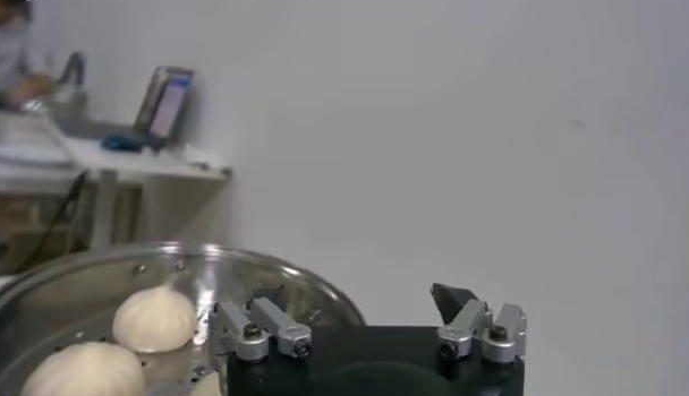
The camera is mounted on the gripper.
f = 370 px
Along the viewing direction, how far away is the spot at x=110, y=70?
[A] 1627 mm
[B] 3243 mm
[C] 817 mm
Answer: [A] 1627 mm
I'd like the distance from the camera to the spot at x=211, y=138.
[A] 2429 mm
[B] 1126 mm
Answer: [B] 1126 mm
Need depth of the spot at x=525, y=265 from the camera.
[A] 465 mm
[B] 895 mm
Answer: [A] 465 mm
From the camera, how far is the spot at x=172, y=218?
[A] 1324 mm
[B] 717 mm
Answer: [A] 1324 mm
